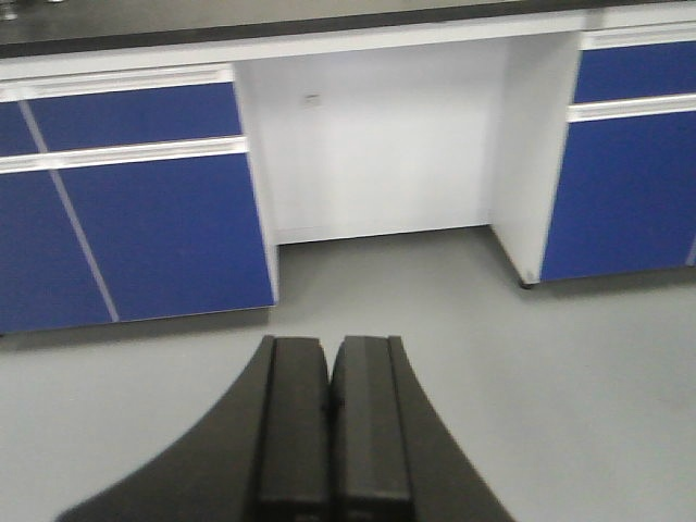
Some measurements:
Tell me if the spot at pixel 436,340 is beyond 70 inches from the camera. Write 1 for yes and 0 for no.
0
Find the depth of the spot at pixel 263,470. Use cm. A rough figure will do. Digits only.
8
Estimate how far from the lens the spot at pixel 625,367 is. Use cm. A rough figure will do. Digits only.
124
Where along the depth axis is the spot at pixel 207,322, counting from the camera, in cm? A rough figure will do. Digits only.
134
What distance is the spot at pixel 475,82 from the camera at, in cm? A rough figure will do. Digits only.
133
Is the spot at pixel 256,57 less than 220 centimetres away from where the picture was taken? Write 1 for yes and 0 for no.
1
